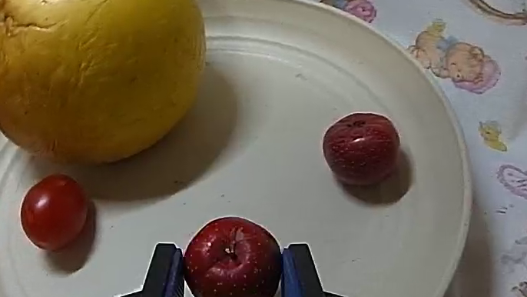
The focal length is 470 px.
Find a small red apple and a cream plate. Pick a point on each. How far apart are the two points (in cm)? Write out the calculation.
Small red apple: pixel (360, 147), depth ≈ 14.9 cm
Cream plate: pixel (425, 109), depth ≈ 16.1 cm
Difference across the image ≈ 3.1 cm
Depth difference = 16.1 − 14.9 = 1.2 cm
Distance = √(difference across the image² + depth difference²) = √(3.1² + 1.2²) = 3.3 cm
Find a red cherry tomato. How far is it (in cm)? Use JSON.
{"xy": [53, 211], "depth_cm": 15.0}
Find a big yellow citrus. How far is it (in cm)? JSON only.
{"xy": [94, 47], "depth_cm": 13.7}
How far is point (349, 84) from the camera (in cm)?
19.1
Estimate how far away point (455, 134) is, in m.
0.144
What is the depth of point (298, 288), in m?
0.096
